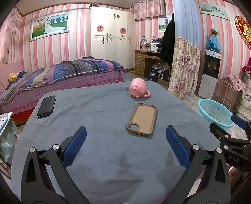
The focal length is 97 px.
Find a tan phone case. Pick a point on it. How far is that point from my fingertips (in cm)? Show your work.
Where the fingertips would meet: pixel (125, 125), depth ≈ 13.1 cm
Tan phone case: pixel (142, 120), depth ≈ 30.3 cm
Ahead = object depth - fingertip depth = 30.3 - 13.1 = 17.2 cm
Right of the fingertips ≈ 5.3 cm
Down from the fingertips ≈ 3.0 cm
Total distance = sqrt(ahead^2 + right^2 + down^2) = sqrt(17.2^2 + 5.3^2 + 3.0^2) = 18.2 cm
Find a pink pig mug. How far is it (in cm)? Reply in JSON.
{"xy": [139, 90], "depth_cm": 41.3}
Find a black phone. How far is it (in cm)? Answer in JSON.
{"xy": [46, 106], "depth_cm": 32.5}
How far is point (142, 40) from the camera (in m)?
2.322
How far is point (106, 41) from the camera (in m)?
2.365
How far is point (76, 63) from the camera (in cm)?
140.3
